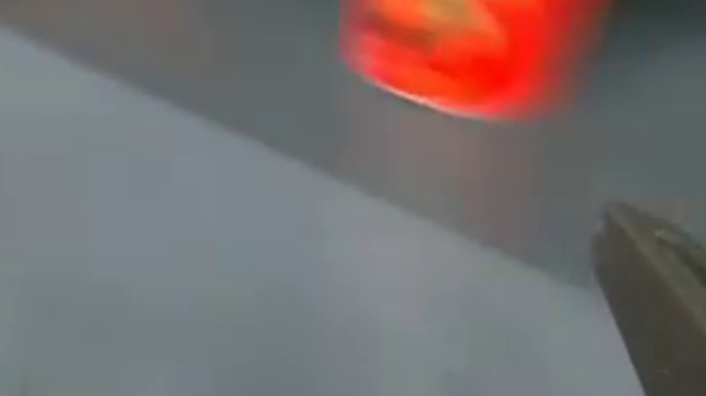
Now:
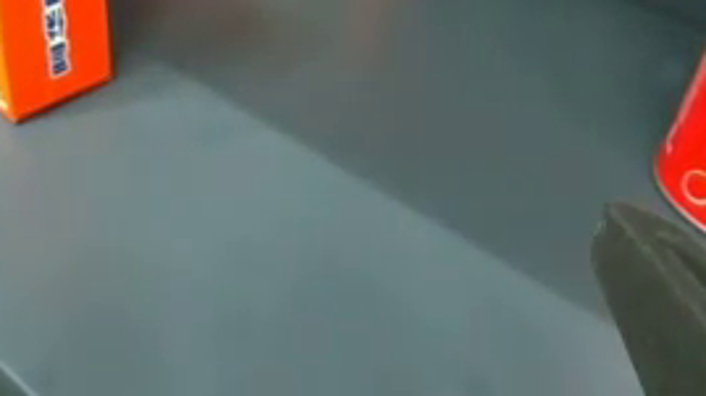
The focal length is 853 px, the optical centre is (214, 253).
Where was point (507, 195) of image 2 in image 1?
[246, 83]
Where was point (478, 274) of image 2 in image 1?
[218, 144]
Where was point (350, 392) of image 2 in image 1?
[106, 241]
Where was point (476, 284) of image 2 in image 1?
[215, 151]
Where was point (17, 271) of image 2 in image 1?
out of view
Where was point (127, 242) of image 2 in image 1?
out of view
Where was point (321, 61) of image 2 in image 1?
out of view
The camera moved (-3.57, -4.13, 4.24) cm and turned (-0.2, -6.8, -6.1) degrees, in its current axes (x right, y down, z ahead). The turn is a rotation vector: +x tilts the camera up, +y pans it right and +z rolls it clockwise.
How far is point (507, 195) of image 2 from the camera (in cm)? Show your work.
Same point in image 1: (246, 83)
Lens distortion: small
With the camera's turn undone = (246, 83) rotated by (0.2, 6.8, 6.1) degrees = (367, 88)
Disparity in x = 367 - 507 = -140 px
Pixels from centre = 367 - 214 = 153 px
Depth = (focal length * move right - pixels from centre * move ahead) / disparity = (853 * (-3.57) - 153 * 4.24) / (-140) = (-3045.21 - 648.72) / (-140) = -3693.93 / (-140) = 26.4 cm
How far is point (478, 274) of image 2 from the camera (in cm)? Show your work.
Same point in image 1: (218, 144)
Lens distortion: small
With the camera's turn undone = (218, 144) rotated by (0.2, 6.8, 6.1) degrees = (331, 147)
Disparity in x = 331 - 478 = -147 px
Pixels from centre = 331 - 214 = 117 px
Depth = (focal length * move right - pixels from centre * move ahead) / disparity = (853 * (-3.57) - 117 * 4.24) / (-147) = (-3045.21 - 496.08) / (-147) = -3541.29 / (-147) = 24.1 cm
